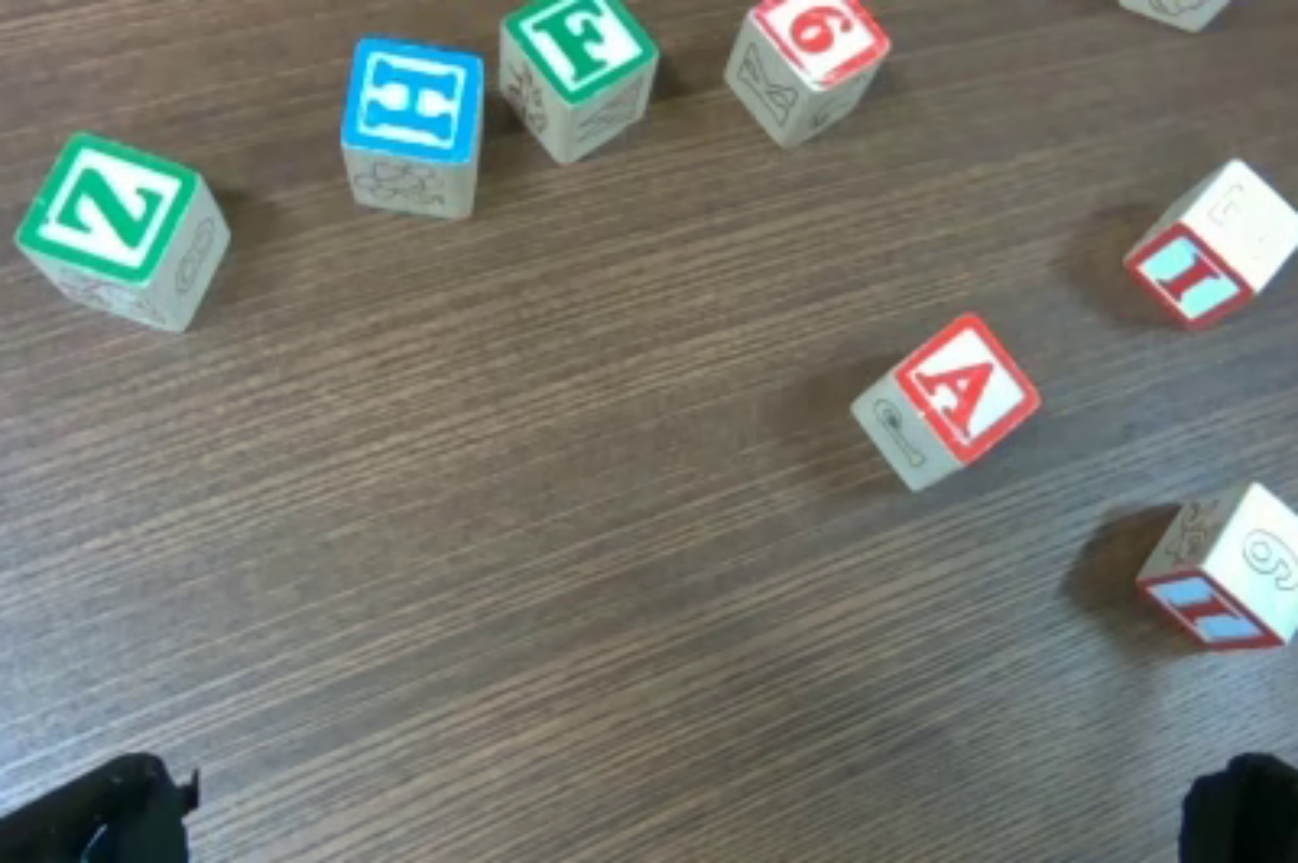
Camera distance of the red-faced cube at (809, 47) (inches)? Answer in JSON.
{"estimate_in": 10.7}
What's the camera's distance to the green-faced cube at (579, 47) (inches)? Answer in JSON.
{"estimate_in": 10.2}
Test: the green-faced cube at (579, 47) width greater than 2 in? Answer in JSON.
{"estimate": false}
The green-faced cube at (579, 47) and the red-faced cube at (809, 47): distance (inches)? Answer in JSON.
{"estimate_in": 2.4}
